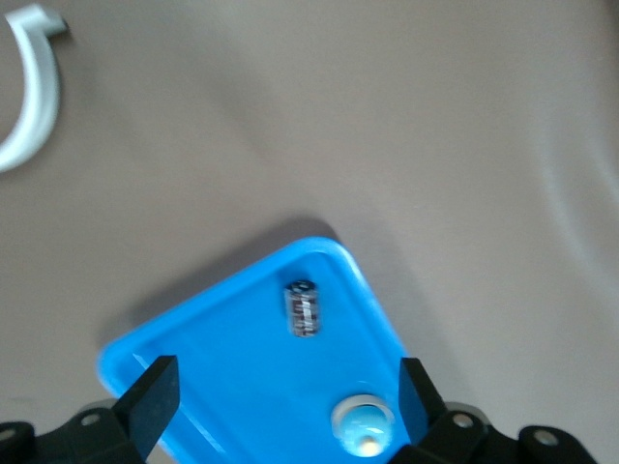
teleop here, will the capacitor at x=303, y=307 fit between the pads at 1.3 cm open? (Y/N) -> N
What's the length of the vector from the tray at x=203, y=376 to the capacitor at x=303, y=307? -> 14.0 cm
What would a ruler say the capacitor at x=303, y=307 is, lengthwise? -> 5.2 cm
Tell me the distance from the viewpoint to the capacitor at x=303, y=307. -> 34.1 cm
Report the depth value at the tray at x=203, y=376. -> 38.7 cm
